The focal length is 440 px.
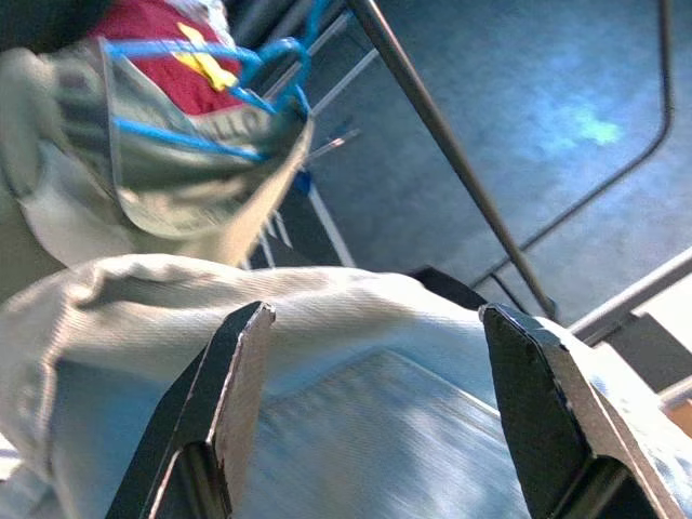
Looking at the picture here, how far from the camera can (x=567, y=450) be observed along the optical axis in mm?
72

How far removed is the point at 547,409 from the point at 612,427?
0.037 feet

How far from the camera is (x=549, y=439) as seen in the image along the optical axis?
7.8cm

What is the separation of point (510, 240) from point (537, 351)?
55.1cm

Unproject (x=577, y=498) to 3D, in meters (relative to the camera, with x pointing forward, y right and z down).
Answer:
(0.071, 0.038, 0.039)

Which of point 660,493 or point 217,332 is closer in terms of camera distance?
point 660,493

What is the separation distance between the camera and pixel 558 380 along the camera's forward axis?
0.258 feet

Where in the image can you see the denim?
[357,433]

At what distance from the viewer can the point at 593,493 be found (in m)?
0.069

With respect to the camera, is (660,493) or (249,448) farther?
(249,448)

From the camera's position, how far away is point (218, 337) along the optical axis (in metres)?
0.089

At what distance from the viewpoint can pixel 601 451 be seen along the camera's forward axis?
6.6 cm

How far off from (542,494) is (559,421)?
1.6 centimetres

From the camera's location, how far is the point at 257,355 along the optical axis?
0.097 m

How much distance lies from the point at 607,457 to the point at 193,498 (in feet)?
0.214

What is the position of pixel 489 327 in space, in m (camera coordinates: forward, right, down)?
(0.112, 0.036, 0.017)

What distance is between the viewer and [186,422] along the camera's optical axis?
7.0 centimetres
